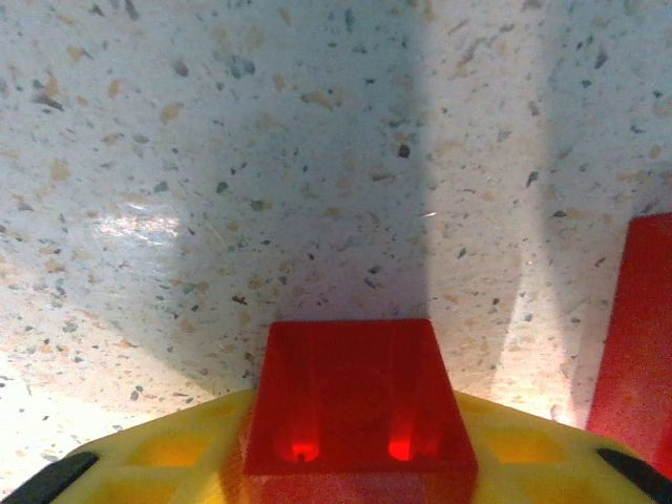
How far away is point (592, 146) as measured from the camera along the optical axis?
65mm

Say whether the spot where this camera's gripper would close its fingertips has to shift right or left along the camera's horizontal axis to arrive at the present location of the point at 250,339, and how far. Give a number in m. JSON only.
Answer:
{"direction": "left", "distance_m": 0.019}

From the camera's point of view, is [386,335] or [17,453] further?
[17,453]

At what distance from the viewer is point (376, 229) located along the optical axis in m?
0.071

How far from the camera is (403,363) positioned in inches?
2.90

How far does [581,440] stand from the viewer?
65 millimetres

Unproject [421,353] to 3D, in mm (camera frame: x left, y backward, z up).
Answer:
(-15, -75, -18)

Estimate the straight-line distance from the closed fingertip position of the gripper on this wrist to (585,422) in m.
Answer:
0.058

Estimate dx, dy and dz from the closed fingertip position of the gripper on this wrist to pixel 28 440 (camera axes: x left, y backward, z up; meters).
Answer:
(0.075, -0.003, -0.009)

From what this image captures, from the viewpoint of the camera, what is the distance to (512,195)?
0.069 metres

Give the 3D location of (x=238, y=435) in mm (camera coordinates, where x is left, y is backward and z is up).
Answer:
(17, -70, -31)

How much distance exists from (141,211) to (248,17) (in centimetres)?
3.5

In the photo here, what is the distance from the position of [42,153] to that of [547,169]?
0.081 meters

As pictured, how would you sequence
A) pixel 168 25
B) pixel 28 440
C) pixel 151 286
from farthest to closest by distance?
pixel 28 440
pixel 151 286
pixel 168 25

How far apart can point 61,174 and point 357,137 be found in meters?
0.048

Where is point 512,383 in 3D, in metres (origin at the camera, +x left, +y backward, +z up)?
(-0.039, -0.090, -0.028)

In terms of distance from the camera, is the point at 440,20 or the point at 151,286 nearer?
the point at 440,20

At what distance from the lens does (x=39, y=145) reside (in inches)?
2.49

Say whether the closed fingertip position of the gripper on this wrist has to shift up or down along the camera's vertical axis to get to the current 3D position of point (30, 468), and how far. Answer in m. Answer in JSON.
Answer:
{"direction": "down", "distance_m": 0.019}

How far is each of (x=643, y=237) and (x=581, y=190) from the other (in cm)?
1.4

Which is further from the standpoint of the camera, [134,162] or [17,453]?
[17,453]

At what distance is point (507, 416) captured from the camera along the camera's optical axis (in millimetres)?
74

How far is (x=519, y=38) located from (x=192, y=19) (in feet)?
0.148

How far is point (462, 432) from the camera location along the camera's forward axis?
0.199 feet

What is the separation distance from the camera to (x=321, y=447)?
6.4 centimetres

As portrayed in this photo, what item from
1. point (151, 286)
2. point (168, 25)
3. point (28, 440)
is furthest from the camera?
point (28, 440)
